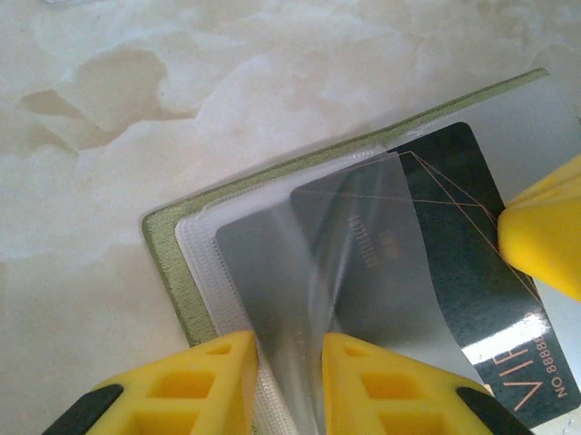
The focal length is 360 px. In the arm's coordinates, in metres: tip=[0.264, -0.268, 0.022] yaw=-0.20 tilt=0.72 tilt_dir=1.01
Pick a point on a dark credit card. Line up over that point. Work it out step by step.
Dark credit card: at (495, 316)
Spot straight below the gripper: (279, 346)
Gap right in the image ≈ 0.072 m
Gap up in the image ≈ 0.007 m
Image right, in the arm's axes = (cos(yaw), sin(yaw)) = (cos(-0.20), sin(-0.20)) = (0.980, -0.199)
Image up, in the arm's axes = (-sin(yaw), cos(yaw)) = (0.199, 0.980)
Move = gap right × image right + gap up × image up = 0.072 × (0.980, -0.199) + 0.007 × (0.199, 0.980) = (0.072, -0.007) m
New position = tip + move = (0.264, -0.268) + (0.072, -0.007) = (0.336, -0.275) m
Distance to move = √(0.072² + (-0.007)²) = 0.072 m
Lined up before moving (within 0.02 m)? 0.072 ≥ 0.02, so no
